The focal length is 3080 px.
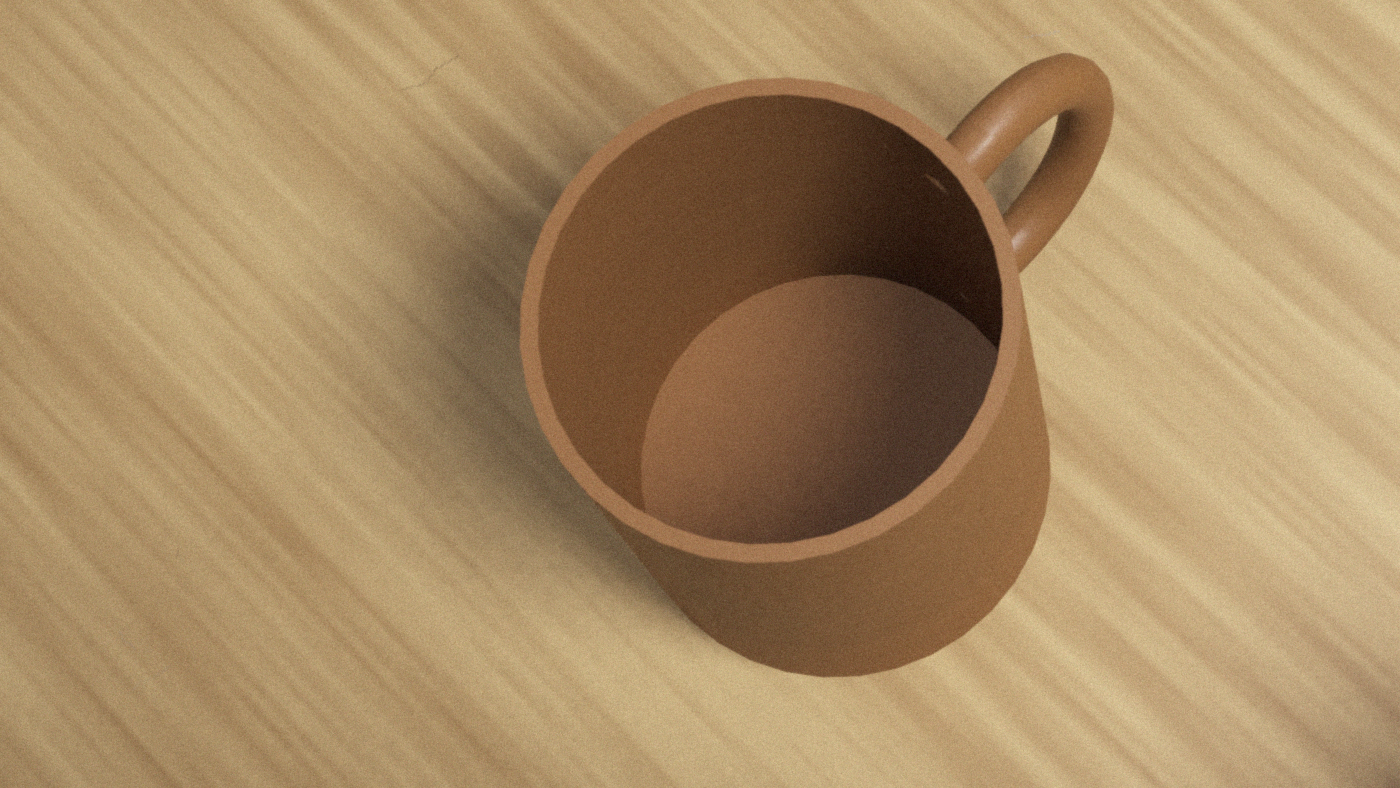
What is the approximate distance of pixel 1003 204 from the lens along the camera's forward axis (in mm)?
607

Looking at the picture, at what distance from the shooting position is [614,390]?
22.44 inches

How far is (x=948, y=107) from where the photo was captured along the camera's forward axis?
614 mm

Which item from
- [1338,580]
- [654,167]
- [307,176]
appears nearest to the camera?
[654,167]

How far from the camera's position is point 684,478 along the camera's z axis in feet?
1.96

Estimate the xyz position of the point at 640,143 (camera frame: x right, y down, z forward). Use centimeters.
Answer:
(-1.0, -4.2, 51.3)

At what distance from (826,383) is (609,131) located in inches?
2.82

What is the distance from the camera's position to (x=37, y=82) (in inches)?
25.47

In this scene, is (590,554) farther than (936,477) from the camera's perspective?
Yes

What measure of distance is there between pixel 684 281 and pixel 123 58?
0.14 m

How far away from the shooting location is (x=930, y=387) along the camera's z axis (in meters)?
0.59

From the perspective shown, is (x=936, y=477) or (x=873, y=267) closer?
(x=936, y=477)

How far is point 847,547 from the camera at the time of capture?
1.599 ft

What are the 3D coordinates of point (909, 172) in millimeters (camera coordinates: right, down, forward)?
(36, -38, 527)

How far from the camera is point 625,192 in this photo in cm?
52.5

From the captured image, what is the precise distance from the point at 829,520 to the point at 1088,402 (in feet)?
0.18

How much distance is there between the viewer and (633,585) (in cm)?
59.8

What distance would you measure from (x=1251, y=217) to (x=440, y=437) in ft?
0.54

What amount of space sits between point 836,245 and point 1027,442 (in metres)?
0.07

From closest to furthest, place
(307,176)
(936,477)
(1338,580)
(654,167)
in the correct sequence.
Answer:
(936,477) < (654,167) < (1338,580) < (307,176)

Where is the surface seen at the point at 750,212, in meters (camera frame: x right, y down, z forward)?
(0.009, -0.033, 0.564)

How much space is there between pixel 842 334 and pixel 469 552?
0.09 metres
